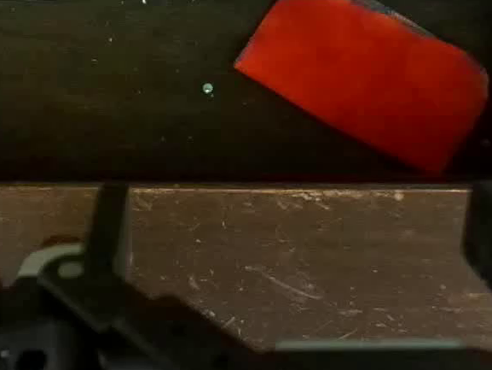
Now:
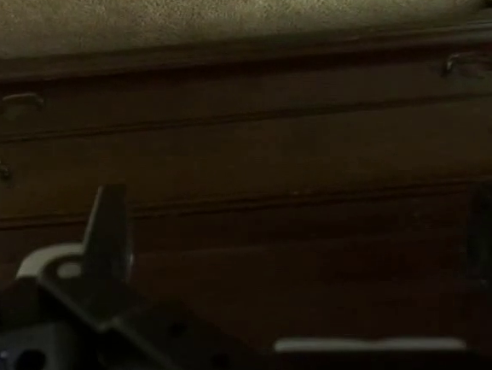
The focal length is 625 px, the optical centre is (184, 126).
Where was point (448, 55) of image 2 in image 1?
out of view
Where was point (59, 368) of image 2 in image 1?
on the gripper
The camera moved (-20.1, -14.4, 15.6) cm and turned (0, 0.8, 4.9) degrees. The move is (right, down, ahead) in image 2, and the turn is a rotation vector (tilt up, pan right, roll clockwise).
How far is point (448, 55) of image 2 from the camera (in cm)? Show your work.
Same point in image 1: out of view, so can't triangulate
Estimated depth: about 81.4 cm
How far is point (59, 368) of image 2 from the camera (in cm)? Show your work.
Same point in image 1: it moves with the camera, so can't triangulate
Estimated depth: about 11.5 cm
